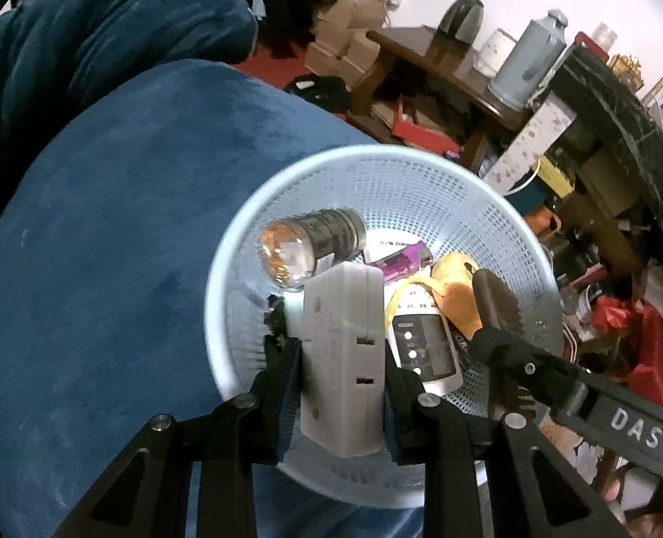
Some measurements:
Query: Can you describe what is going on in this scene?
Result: A black two-jawed gripper is holding a white block with outlet slots above a round, pale mesh basket of small household items. The basket rests on a soft blue surface. Behind it is a cluttered area with a wooden table, cardboard boxes and a tall grey flask.
Query: Are the camera and the blue velvet cushion located at (x=108, y=243) less than 10 cm apart?
Result: No
Query: How much distance separates the camera from pixel (x=382, y=101) (centimetres)?
Result: 97.6 cm
Query: Is the comb located at (x=495, y=302) further back in the scene than the point located at (x=310, y=248)?
Result: No
Query: Find which of the point located at (x=403, y=260) and the white plug adapter located at (x=342, y=360) lies farther from the camera.
Result: The point located at (x=403, y=260)
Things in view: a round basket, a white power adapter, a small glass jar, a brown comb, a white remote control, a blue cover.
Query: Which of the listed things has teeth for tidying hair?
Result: Comb
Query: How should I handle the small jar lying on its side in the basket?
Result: Gently, gripping around its middle.
